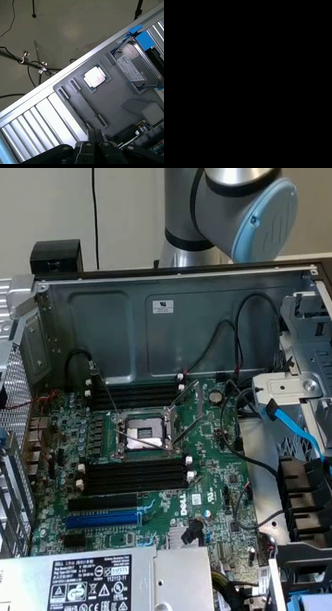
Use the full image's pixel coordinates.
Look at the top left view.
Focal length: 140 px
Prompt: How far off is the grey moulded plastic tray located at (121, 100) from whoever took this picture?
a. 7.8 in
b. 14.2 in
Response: b

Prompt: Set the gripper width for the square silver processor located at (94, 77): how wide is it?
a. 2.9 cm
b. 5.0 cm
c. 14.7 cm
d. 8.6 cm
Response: b

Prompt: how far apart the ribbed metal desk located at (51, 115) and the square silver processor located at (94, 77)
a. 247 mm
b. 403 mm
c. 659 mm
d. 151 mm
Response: d

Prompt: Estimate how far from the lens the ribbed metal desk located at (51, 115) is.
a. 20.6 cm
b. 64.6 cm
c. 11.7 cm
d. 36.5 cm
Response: d

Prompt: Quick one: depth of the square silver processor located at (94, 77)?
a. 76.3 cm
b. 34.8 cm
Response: b

